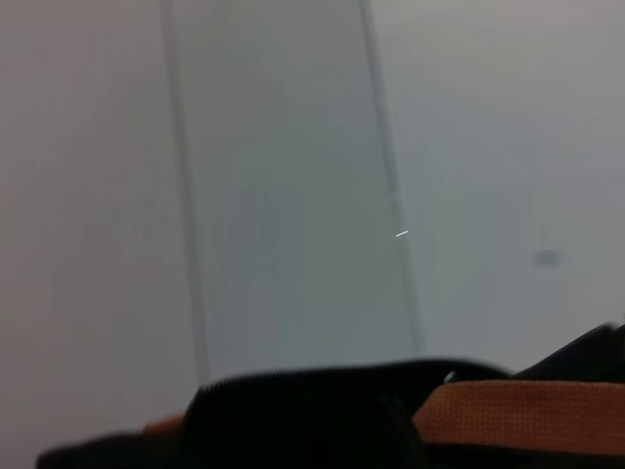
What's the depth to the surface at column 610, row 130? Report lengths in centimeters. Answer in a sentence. The z-distance from the camera to the surface at column 610, row 130 is 76.0 cm.
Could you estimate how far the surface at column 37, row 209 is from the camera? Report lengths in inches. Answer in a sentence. In this image, the depth of the surface at column 37, row 209 is roughly 20.0 in.
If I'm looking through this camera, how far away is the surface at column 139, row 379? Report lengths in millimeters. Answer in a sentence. The z-distance from the camera to the surface at column 139, row 379 is 547 mm.
